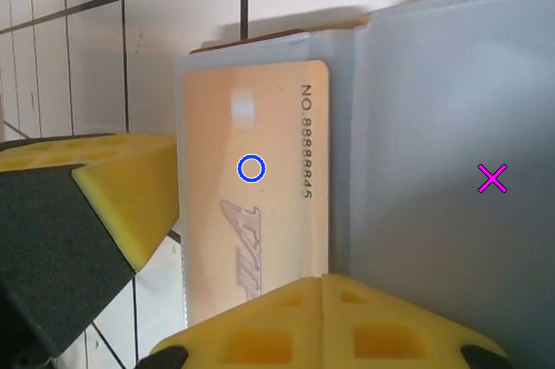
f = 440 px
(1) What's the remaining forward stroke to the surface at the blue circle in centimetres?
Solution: 2.4
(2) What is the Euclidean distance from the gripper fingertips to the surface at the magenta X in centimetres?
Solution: 4.6
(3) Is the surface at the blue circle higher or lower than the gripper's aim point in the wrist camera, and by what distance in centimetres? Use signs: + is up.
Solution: 1.8
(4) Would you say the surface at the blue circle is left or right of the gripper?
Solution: left
